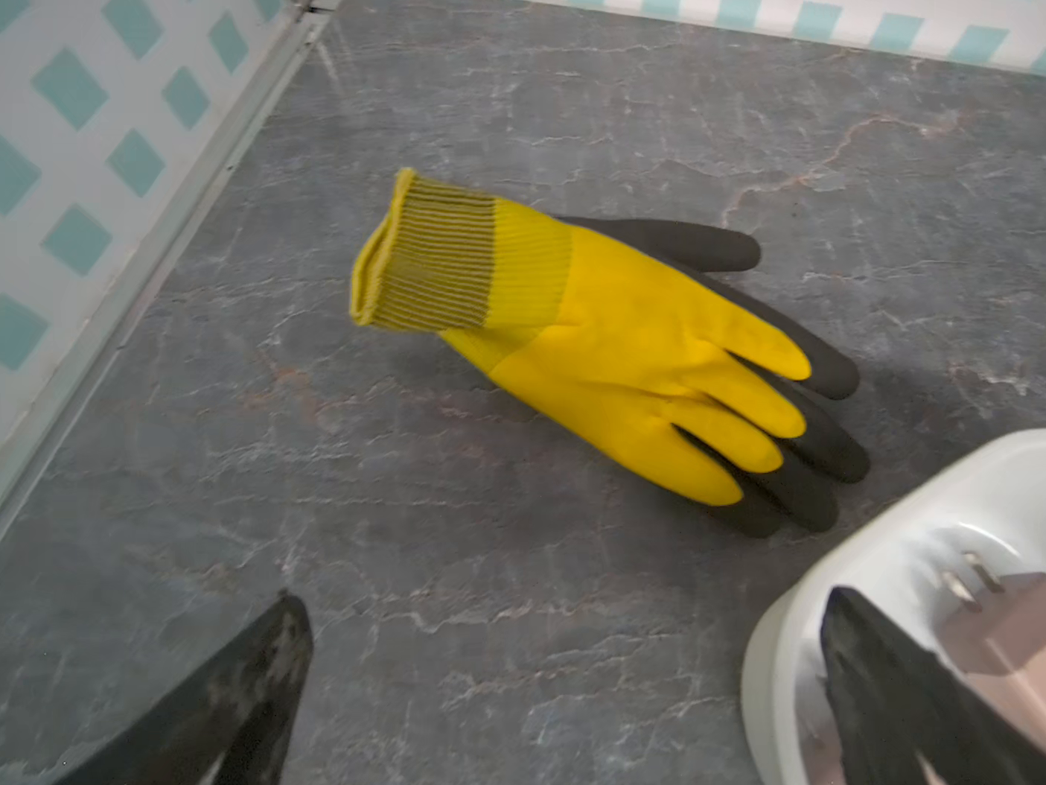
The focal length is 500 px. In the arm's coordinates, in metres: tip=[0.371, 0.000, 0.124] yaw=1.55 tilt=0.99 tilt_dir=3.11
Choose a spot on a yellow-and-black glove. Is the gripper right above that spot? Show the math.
Yellow-and-black glove: pixel (611, 355)
Going straight down, the gripper lands at: (553, 652)
Offset right in the image ≈ 0.026 m
Offset up in the image ≈ 0.111 m
Image right, in the arm's axes = (cos(yaw), sin(yaw)) = (cos(1.55), sin(1.55)) = (0.021, 1.000)
Image up, in the arm's axes = (-sin(yaw), cos(yaw)) = (-1.000, 0.021)
Move = offset right × image right + offset up × image up = 0.026 × (0.021, 1.000) + 0.111 × (-1.000, 0.021) = (-0.110, 0.028) m
New position = tip + move = (0.371, 0.000) + (-0.110, 0.028) = (0.261, 0.028) m
Length of the move = √((-0.110)² + 0.028²) = 0.114 m
Lined up (within 0.02 m)? 0.114 ≥ 0.02, so no
